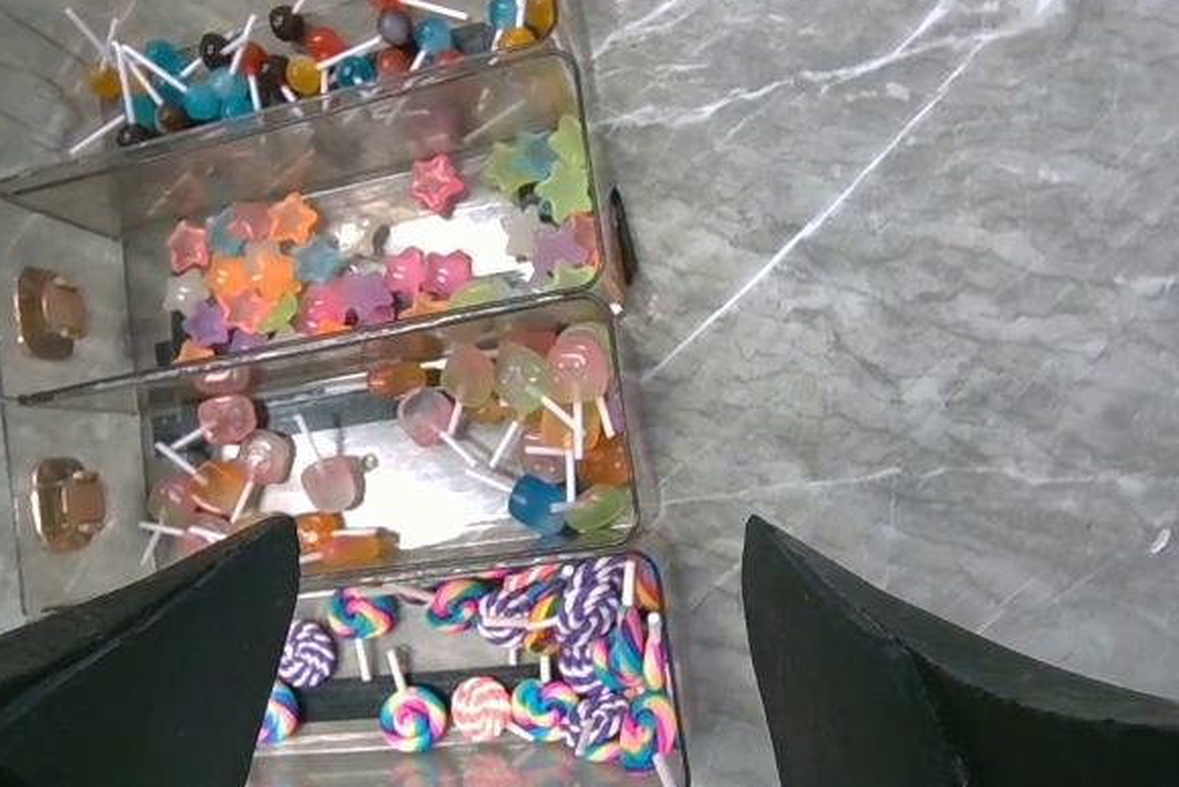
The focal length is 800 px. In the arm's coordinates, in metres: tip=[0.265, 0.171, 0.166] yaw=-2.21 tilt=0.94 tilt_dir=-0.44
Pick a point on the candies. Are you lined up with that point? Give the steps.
Candies: at (411, 273)
Spot straight below the gripper: (642, 505)
Gap right in the picture ≈ -0.092 m
Gap up in the picture ≈ 0.091 m
Picture right, in the arm's axes = (cos(yaw), sin(yaw)) = (cos(-2.21), sin(-2.21)) = (-0.597, -0.803)
Picture up, in the arm's axes = (-sin(yaw), cos(yaw)) = (0.803, -0.597)
Move = gap right * picture right + gap up * picture up = -0.092 * (-0.597, -0.803) + 0.091 * (0.803, -0.597) = (0.128, 0.020) m
Target = tip + move = (0.265, 0.171) + (0.128, 0.020) = (0.393, 0.191) m
Distance to move = sqrt(0.128^2 + 0.020^2) = 0.130 m
Lined up (within 0.02 m)? 0.130 >= 0.02, so no
